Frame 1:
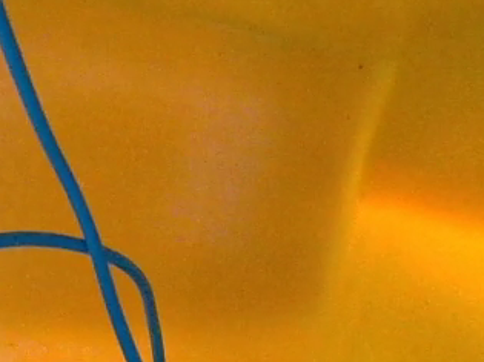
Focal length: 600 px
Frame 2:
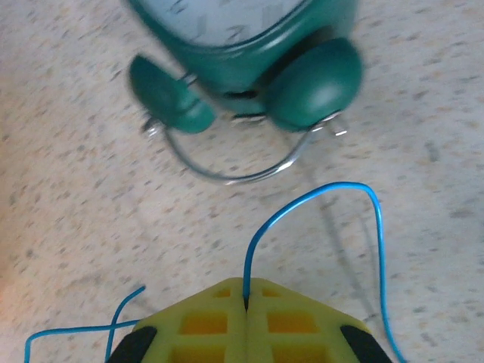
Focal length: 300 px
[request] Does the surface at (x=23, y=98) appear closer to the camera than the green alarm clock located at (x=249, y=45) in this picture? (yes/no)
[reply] no
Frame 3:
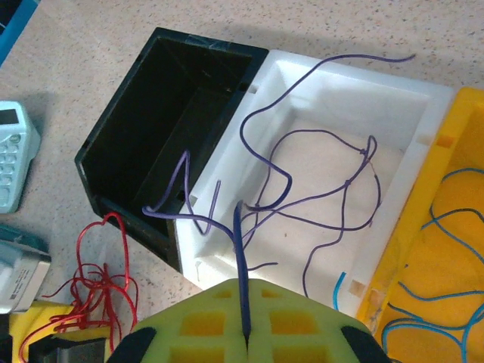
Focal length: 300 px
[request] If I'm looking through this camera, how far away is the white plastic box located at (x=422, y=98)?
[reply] 17 cm
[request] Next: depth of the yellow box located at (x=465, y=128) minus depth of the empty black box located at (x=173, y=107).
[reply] -14 cm
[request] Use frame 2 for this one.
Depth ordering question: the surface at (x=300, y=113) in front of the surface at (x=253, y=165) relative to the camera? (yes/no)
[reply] yes
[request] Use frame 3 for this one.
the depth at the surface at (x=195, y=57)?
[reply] 26 cm
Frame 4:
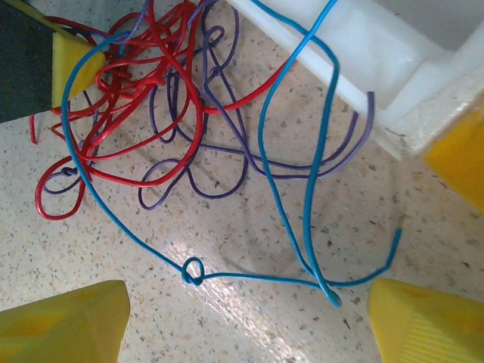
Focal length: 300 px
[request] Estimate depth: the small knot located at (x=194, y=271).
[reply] 15 cm
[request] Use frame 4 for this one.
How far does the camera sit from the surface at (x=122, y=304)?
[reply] 9 cm
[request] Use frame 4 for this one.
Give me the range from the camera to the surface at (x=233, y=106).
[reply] 14 cm
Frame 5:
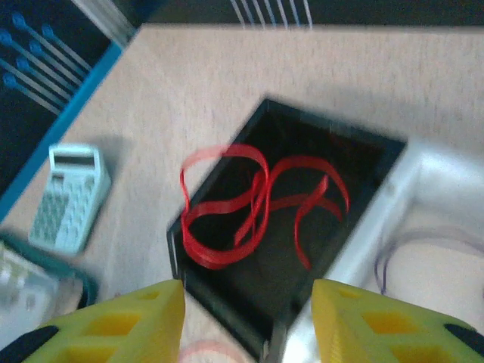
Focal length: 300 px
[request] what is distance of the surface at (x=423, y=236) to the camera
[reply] 22 cm
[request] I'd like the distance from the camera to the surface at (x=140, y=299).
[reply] 8 cm
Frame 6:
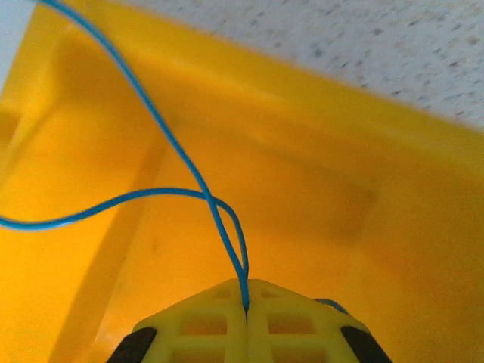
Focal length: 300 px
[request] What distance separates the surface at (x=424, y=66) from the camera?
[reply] 13 cm
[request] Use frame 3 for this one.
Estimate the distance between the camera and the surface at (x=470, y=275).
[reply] 19 cm
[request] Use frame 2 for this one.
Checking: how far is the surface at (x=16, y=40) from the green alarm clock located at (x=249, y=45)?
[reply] 17 cm
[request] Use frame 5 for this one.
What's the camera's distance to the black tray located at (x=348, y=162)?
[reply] 24 cm
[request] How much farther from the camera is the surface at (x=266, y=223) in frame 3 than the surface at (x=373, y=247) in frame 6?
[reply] 13 cm
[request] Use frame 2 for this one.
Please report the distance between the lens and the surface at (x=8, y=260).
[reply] 15 cm
